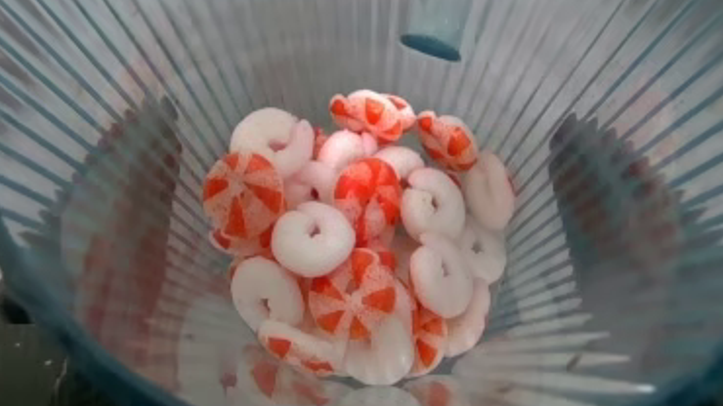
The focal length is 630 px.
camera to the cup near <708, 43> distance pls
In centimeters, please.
roughly 10 centimeters

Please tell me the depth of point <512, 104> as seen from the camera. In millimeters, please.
roughly 138 millimeters

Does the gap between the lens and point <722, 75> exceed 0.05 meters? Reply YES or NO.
YES

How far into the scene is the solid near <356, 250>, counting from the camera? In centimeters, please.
roughly 12 centimeters

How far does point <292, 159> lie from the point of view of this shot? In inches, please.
roughly 5 inches

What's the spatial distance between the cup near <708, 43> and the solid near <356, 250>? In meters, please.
roughly 0.07 meters

